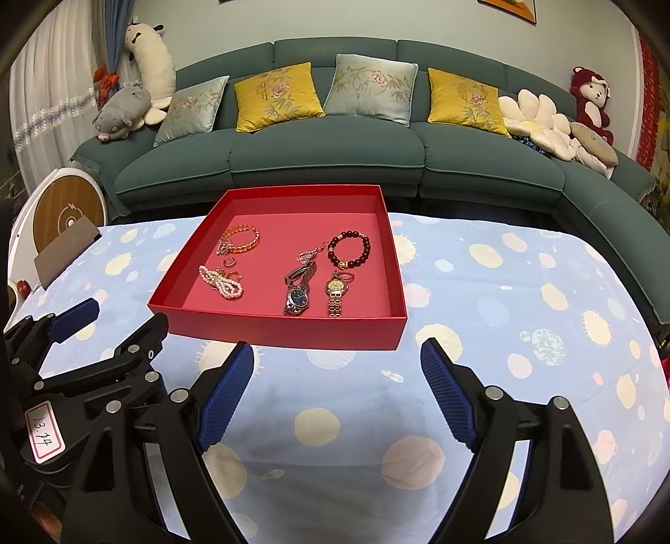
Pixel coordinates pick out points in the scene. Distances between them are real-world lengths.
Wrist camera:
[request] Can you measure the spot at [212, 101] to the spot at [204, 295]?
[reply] 128 cm
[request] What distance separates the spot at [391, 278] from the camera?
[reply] 26 cm
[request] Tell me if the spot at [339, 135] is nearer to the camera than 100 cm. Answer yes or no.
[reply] Yes
